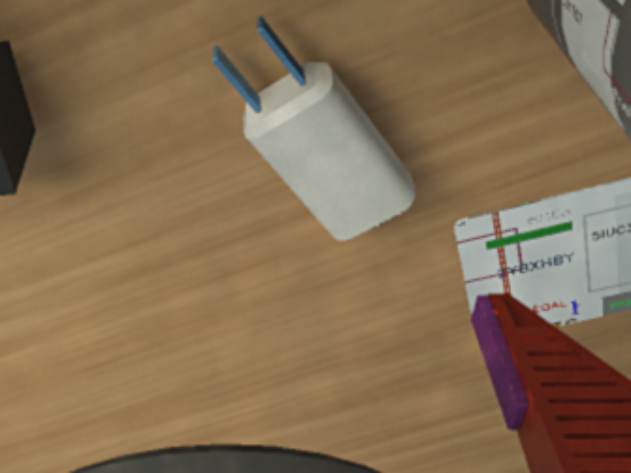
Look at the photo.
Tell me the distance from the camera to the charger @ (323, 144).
7.4 inches.

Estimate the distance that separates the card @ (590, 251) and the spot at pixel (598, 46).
4.6 inches.

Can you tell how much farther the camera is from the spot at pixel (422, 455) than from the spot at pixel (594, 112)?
3.8 inches.

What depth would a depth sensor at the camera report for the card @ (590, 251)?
9.6 inches.

